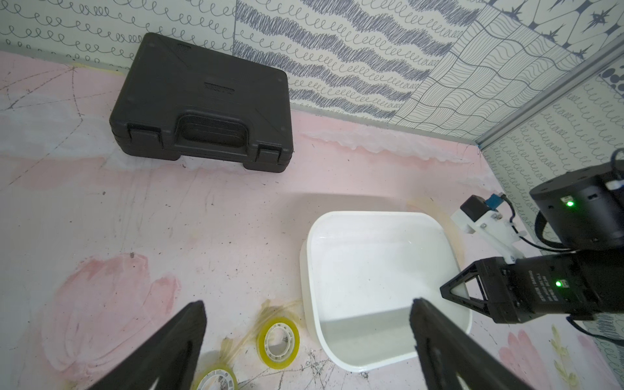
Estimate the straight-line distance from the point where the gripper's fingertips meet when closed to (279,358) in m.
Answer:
0.203

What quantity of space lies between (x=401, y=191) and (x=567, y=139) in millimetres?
512

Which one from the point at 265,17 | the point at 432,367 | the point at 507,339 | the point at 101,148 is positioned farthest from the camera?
the point at 507,339

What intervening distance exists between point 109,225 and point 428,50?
59.7cm

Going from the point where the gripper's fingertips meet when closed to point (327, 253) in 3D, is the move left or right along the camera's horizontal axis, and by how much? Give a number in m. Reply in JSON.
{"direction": "right", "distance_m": 0.030}

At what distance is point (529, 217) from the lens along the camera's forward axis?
25.23 inches

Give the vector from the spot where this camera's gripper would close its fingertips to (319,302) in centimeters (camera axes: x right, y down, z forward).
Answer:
(1.5, 9.5, 20.6)

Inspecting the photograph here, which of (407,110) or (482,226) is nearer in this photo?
(482,226)

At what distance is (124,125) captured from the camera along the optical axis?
262 mm

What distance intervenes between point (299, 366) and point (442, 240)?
0.926 feet

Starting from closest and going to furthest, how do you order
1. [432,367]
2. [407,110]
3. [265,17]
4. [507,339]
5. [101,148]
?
[432,367] → [101,148] → [265,17] → [507,339] → [407,110]

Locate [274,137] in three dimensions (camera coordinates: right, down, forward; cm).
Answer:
(-5.1, -7.4, 33.0)

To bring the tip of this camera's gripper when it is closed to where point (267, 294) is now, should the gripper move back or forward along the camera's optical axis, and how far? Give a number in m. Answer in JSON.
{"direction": "forward", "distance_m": 0.190}

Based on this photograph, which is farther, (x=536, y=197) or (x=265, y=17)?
(x=265, y=17)

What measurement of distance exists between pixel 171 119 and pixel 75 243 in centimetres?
16.8

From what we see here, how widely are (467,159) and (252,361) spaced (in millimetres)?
705

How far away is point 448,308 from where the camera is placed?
1.116 feet

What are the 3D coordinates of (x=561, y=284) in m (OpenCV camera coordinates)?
(0.270, 0.095, 0.233)

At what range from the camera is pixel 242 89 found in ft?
1.155

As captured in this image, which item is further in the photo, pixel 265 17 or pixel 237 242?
pixel 265 17

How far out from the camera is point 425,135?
0.644m

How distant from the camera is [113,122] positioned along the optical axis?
0.259 meters

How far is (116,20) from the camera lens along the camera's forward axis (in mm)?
335

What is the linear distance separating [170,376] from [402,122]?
66.0 cm

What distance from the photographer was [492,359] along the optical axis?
6.4 centimetres

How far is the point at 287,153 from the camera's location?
1.097ft

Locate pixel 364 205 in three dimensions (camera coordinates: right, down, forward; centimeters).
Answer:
(10.5, 2.8, 41.2)
